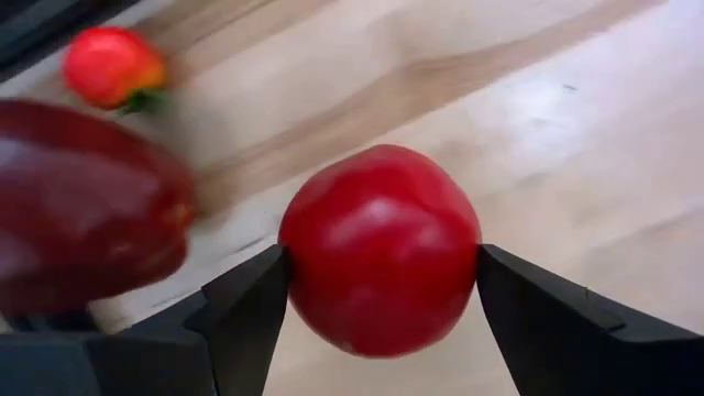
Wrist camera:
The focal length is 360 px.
In the camera image, is the dark red apple seen at <81, 238> up or down from the small red fruit seen at <110, 66>?
Answer:
Down.
Which horizontal direction does the small red fruit seen at <110, 66> take toward the bright red round fruit seen at <378, 252> in this image, right or left?
Answer:
Right.
Someone wants to drag the dark red apple seen at <81, 238> to the bright red round fruit seen at <378, 252>. Do they drag it right or left in the picture?
Answer:
Right.
